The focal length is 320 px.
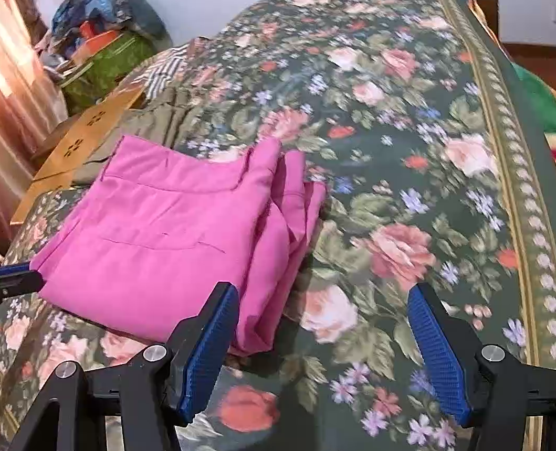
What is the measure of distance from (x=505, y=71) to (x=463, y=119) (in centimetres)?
11.2

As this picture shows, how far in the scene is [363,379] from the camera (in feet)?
0.503

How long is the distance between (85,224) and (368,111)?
307mm

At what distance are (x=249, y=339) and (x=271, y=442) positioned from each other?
0.052 metres

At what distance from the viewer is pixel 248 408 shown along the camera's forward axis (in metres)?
0.140

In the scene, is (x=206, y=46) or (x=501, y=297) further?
(x=206, y=46)

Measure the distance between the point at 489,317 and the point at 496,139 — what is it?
0.192 metres

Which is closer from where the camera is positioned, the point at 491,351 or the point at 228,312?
the point at 491,351

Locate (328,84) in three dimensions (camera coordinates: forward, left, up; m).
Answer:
(0.359, -0.058, 0.169)

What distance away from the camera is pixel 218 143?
395mm

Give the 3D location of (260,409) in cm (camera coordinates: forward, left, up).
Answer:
(14.0, 1.1, -8.9)

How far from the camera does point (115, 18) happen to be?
130.7 centimetres

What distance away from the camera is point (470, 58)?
0.316 m

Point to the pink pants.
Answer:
[163,240]

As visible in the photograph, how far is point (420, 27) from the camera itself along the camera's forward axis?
38.6 centimetres

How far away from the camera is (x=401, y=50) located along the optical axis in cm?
35.4

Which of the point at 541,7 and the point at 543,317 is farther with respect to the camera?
the point at 541,7

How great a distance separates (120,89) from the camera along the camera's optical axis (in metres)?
1.078
